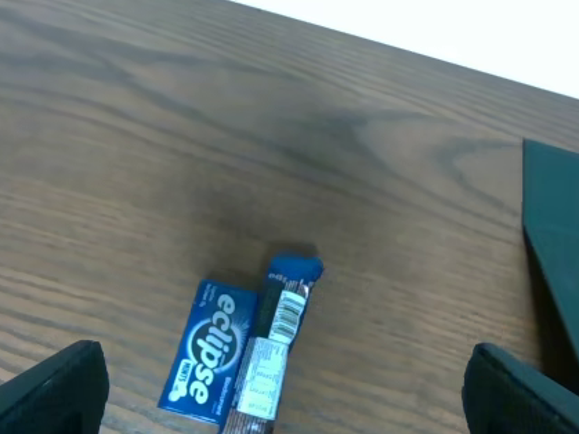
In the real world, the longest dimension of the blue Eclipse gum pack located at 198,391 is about 75 millimetres.
